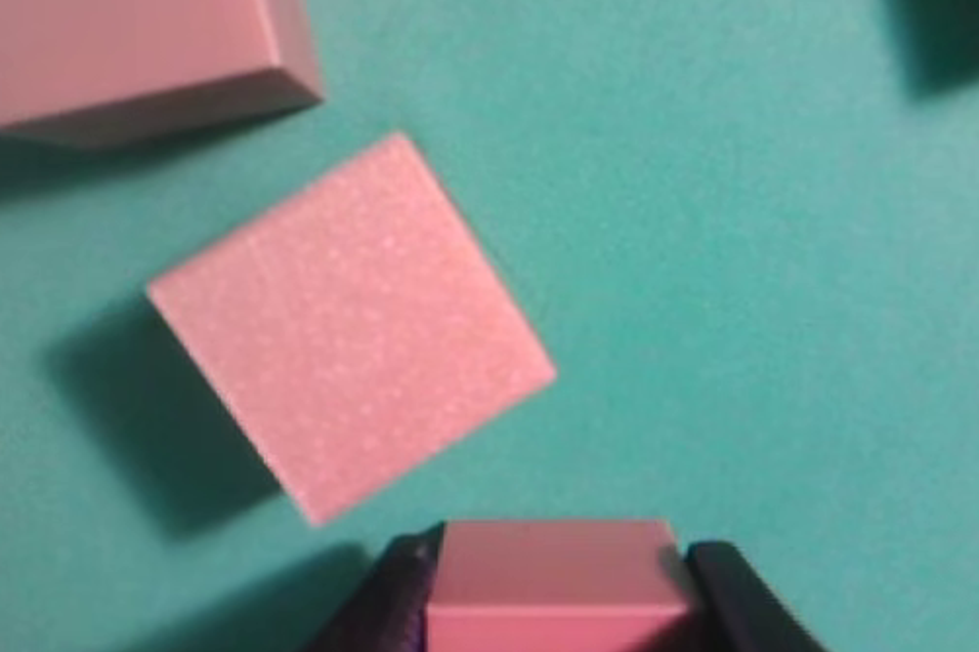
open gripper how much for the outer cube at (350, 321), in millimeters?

30 mm

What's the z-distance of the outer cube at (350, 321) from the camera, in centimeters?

9.6 cm

